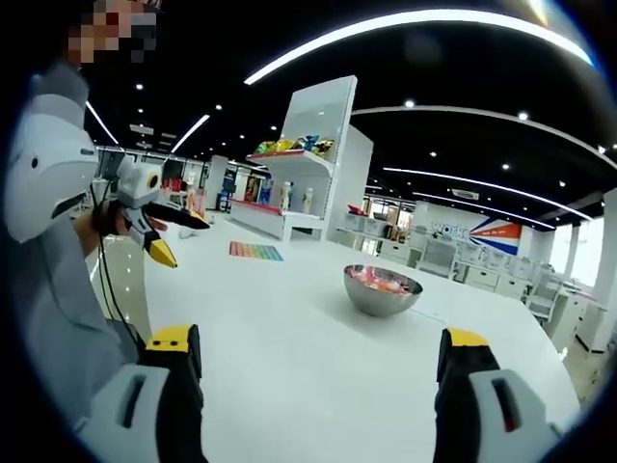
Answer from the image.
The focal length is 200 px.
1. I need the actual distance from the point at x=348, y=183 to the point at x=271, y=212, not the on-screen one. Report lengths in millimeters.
About 2472 mm, straight-line.
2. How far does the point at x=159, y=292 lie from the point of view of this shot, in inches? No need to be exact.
Roughly 12 in.
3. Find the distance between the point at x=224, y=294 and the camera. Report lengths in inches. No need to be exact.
About 16 in from the camera.
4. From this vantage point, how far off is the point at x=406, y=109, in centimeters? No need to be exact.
Its depth is about 242 cm.
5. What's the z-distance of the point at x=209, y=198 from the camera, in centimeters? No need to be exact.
It's about 720 cm away.
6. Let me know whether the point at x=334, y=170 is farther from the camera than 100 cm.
Yes.
